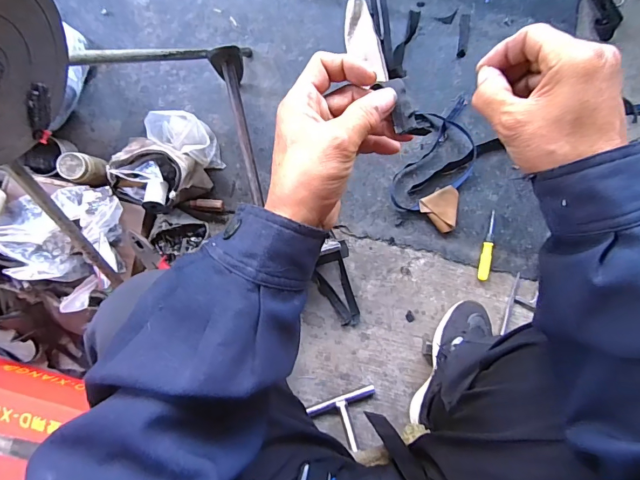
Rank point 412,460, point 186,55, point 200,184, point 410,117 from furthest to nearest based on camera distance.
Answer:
point 200,184, point 186,55, point 412,460, point 410,117

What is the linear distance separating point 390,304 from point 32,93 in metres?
0.615

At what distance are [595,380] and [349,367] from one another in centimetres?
50.3

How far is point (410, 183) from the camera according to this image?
0.753 m

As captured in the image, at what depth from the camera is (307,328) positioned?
2.451ft

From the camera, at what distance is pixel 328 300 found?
751 millimetres

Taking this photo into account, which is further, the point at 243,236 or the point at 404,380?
the point at 404,380

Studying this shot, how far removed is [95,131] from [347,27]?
0.502 meters

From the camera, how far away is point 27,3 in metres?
0.327

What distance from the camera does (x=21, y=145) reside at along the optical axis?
1.219 feet

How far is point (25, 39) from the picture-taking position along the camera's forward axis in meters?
0.338

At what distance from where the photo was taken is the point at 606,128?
0.252 m

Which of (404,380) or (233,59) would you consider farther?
(404,380)

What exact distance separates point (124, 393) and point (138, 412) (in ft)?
0.062

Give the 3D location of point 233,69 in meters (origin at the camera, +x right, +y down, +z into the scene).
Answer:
(-0.138, -0.273, 0.636)

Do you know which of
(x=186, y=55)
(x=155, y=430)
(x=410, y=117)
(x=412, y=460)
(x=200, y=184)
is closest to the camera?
(x=155, y=430)

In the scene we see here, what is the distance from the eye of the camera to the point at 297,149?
274 mm

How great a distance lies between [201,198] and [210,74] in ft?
0.769

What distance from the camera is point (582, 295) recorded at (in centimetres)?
26.1

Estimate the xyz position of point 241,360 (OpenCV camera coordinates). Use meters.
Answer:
(-0.052, 0.081, 0.265)

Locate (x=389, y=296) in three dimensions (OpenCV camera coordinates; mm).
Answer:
(133, 108, 757)

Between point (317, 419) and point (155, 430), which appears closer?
point (155, 430)

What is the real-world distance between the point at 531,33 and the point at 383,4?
0.566 meters
